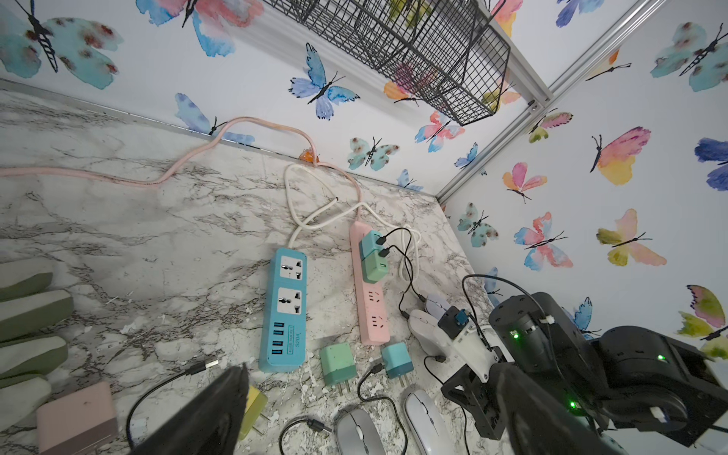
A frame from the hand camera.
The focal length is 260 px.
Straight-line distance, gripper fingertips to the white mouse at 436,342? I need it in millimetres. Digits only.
437
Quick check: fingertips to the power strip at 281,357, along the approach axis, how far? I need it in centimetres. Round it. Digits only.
15
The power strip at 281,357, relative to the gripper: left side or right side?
left
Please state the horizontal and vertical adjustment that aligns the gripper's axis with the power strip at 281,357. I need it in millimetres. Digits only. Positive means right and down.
-104, 180
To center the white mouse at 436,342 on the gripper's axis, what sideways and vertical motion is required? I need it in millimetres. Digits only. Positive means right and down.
131, 307
